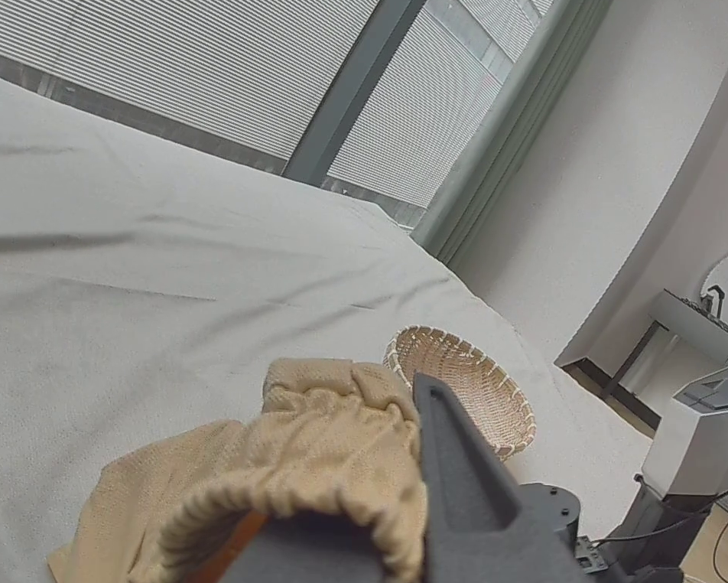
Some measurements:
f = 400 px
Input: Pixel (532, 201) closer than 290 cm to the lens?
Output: yes
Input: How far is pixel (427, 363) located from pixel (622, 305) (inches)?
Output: about 83.5 in
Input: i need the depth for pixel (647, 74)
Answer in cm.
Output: about 151.8 cm
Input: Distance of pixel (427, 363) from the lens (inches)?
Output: about 29.9 in
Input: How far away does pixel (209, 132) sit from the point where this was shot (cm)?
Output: about 123.4 cm
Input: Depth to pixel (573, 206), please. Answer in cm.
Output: about 183.7 cm
